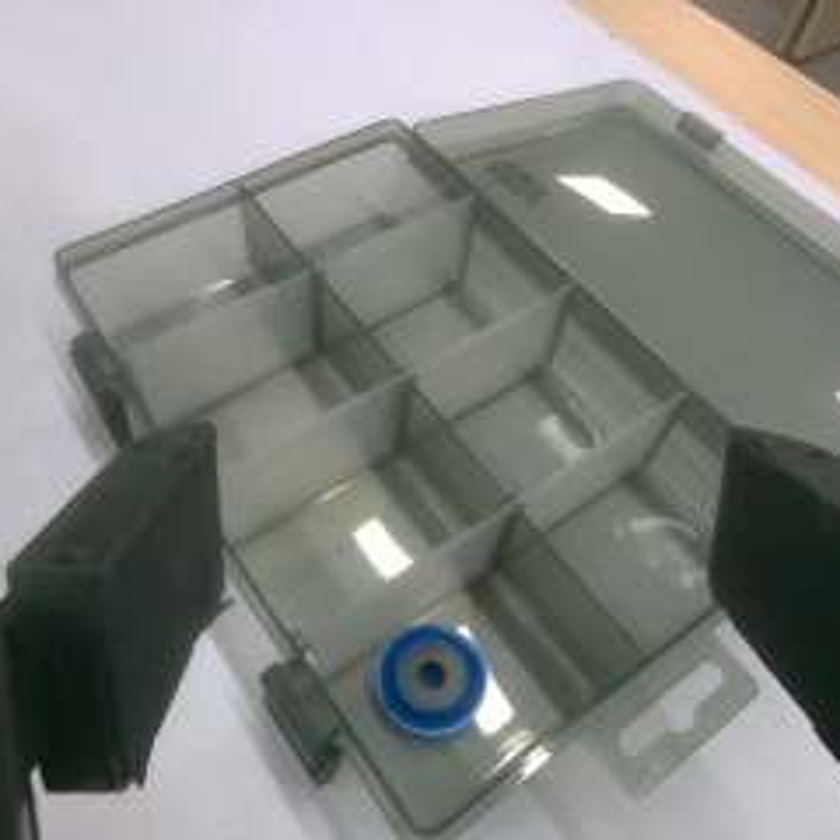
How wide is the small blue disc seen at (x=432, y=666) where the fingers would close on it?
~0.028 meters
